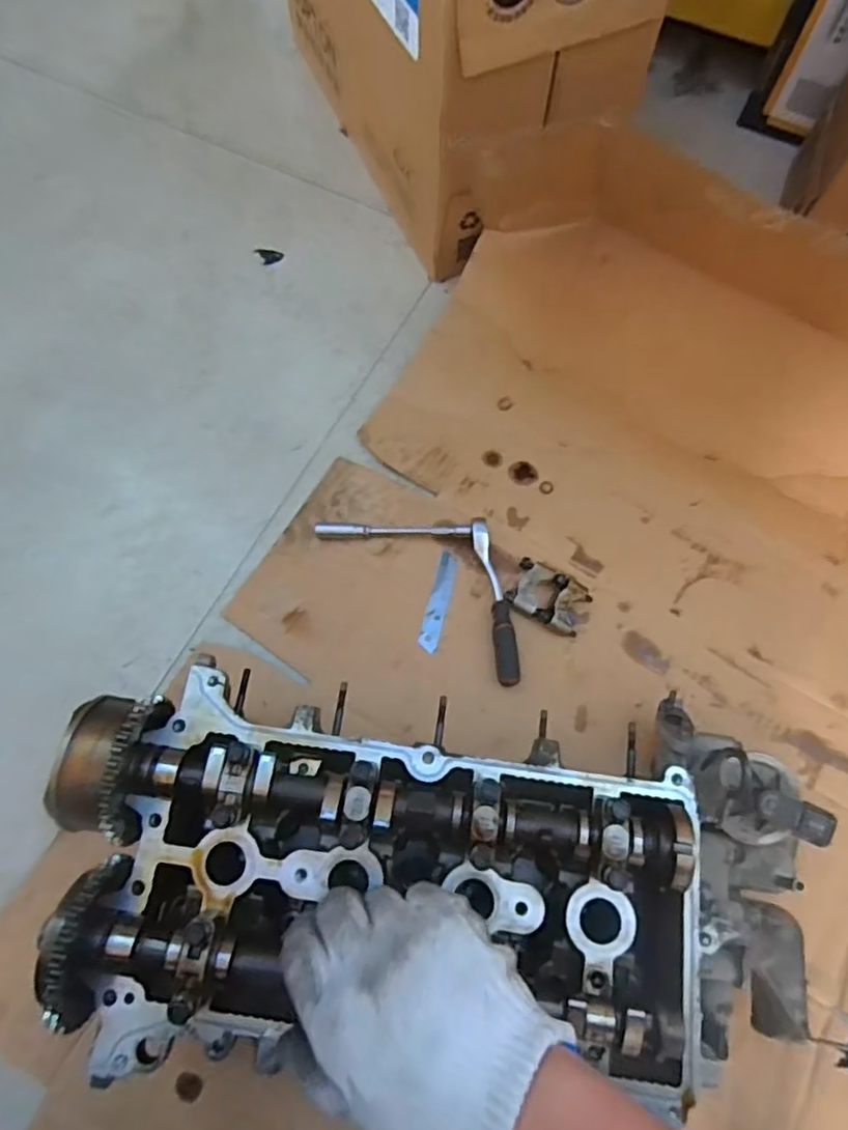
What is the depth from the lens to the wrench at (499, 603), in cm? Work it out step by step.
Edges: (480, 519), (512, 687)
Actual size across the line of sight: about 15.2 cm
Size in the image = sqrt((512 - 480)^2 + (687 - 519)^2) = 171 px
Focal length: about 650 px
Distance from the camera = focal length * actual size / size in the image = 650 * 15.2 / 171 = 57.8 cm
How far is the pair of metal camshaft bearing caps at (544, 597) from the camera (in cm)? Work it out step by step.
Edges: (512, 587), (584, 620)
Actual size across the line of sight: about 7.0 cm
Size in the image = sqrt((584 - 512)^2 + (620 - 587)^2) = 79 px
Distance from the camera = focal length * actual size / size in the image = 650 * 7.0 / 79 = 57.6 cm
